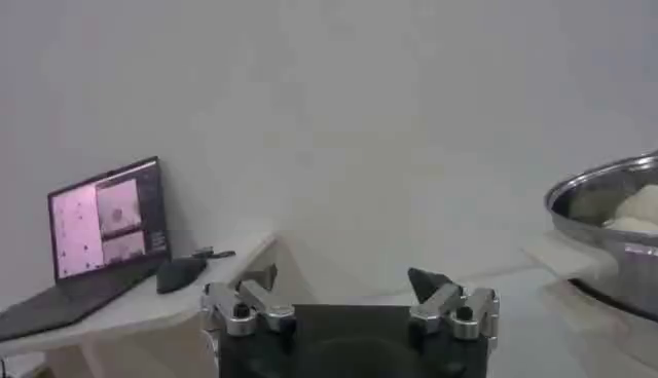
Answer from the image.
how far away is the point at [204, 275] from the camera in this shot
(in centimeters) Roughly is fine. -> Around 59 cm.
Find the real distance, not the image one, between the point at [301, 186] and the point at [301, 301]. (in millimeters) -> Around 278 mm.
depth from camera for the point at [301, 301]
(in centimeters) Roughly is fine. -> Its depth is about 81 cm.
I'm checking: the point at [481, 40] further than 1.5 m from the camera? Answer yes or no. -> No
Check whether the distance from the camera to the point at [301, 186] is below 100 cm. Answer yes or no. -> Yes
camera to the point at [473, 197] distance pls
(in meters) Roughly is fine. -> Somewhere near 0.68 m.
